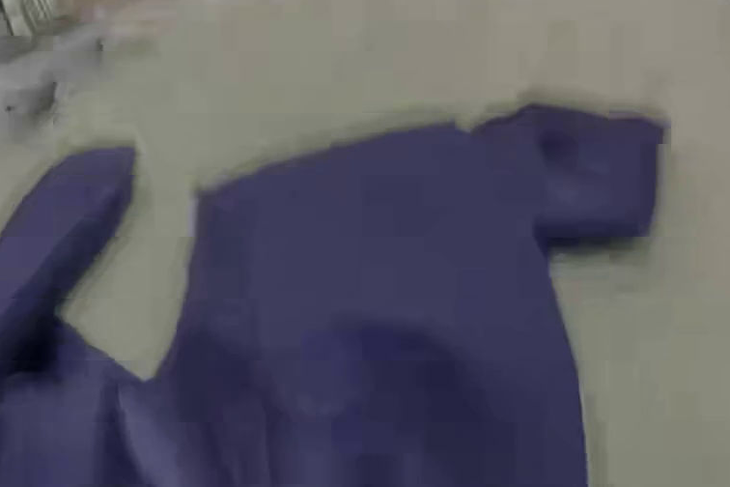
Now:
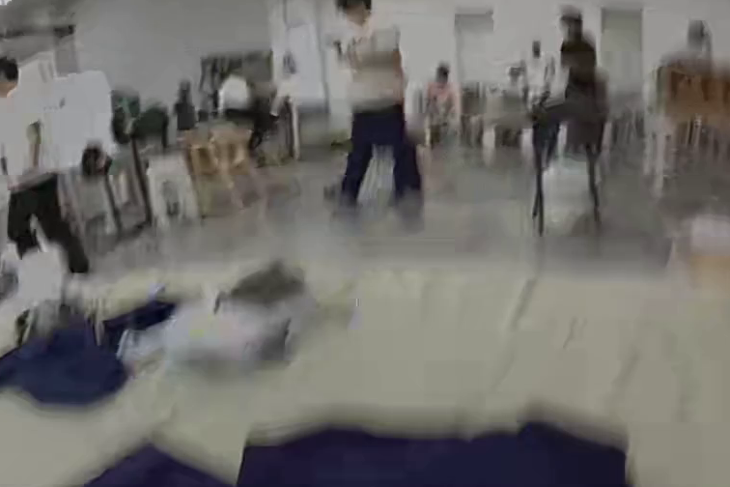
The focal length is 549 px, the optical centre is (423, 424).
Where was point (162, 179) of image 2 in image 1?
out of view
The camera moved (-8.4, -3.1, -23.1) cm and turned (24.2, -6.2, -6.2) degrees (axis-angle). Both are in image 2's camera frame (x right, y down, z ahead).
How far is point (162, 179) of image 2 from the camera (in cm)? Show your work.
Same point in image 1: out of view, so can't triangulate
Depth by eye ~ 413.3 cm
